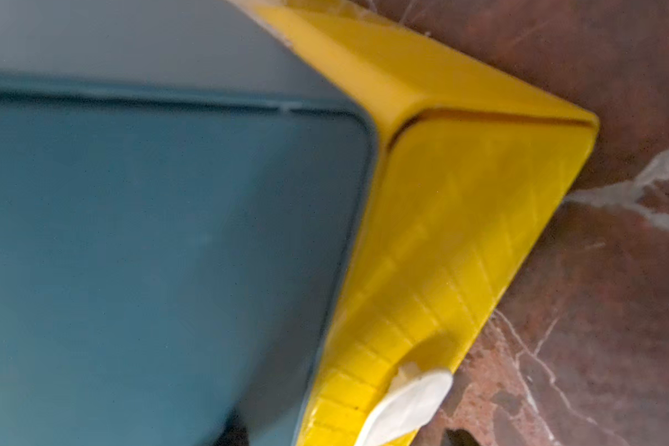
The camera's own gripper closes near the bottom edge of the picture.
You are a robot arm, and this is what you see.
How would the gripper need to translate, in its own coordinates, for its tips to touch the yellow tier near [446, 239]?
2.4 centimeters right, 4.5 centimeters up, 1.8 centimeters forward.
